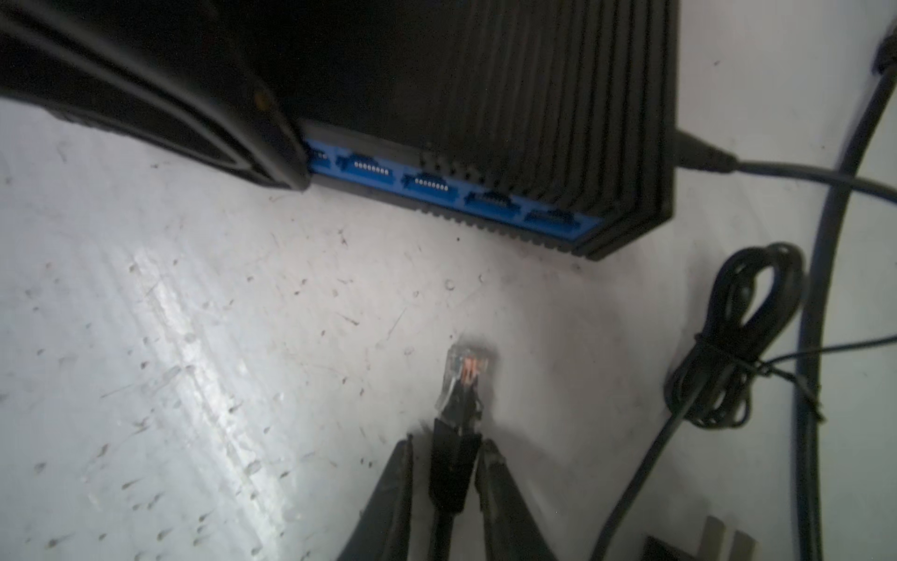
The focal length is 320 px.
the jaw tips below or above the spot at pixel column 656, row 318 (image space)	below
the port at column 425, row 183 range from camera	0.073 m
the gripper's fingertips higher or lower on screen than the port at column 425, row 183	lower
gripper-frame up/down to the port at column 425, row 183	0.072 m up
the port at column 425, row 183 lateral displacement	0.004 m left
